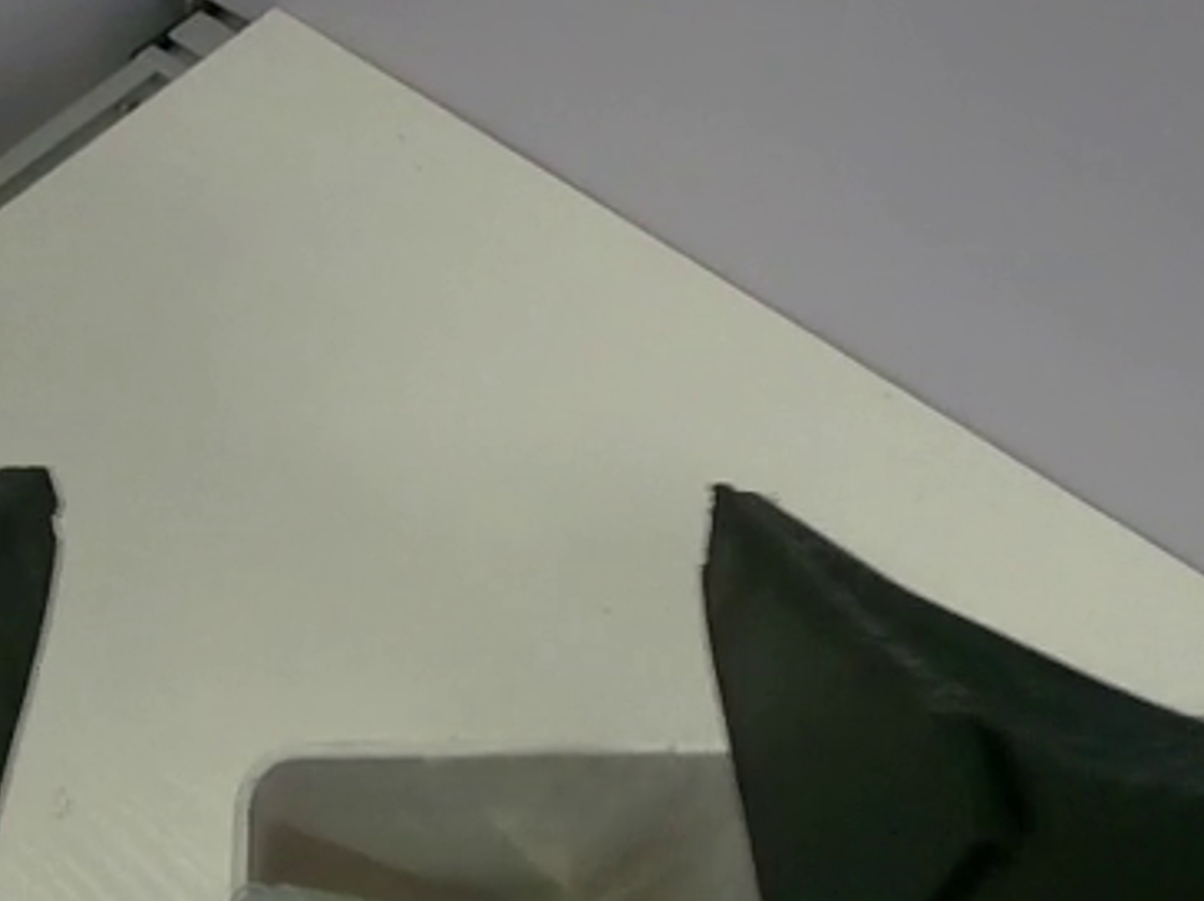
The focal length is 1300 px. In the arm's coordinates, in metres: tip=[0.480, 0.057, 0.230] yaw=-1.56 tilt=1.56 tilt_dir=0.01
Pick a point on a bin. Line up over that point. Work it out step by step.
Bin: at (506, 806)
Spot straight below the gripper: (288, 771)
Offset right in the image ≈ 0.039 m
Offset up in the image ≈ 0.003 m
Image right, in the arm's axes = (cos(yaw), sin(yaw)) = (cos(-1.56), sin(-1.56)) = (0.011, -1.000)
Image up, in the arm's axes = (-sin(yaw), cos(yaw)) = (1.000, 0.011)
Move = offset right × image right + offset up × image up = 0.039 × (0.011, -1.000) + 0.003 × (1.000, 0.011) = (0.003, -0.039) m
Goal = tip + move = (0.480, 0.057) + (0.003, -0.039) = (0.483, 0.018) m
Length of the move = √(0.003² + (-0.039)²) = 0.039 m
Lined up before the move (within 0.02 m)? 0.039 ≥ 0.02, so no
